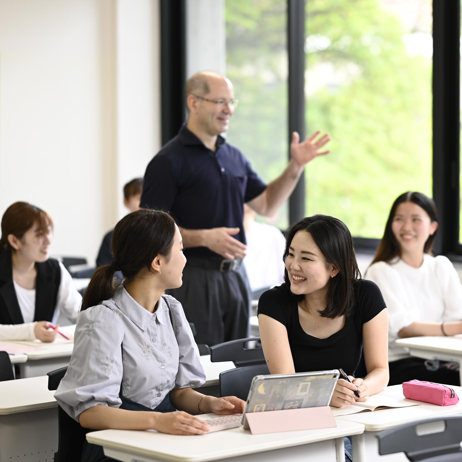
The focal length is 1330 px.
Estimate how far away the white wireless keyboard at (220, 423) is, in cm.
355.2
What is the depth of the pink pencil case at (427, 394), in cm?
393.2
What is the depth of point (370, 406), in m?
3.887
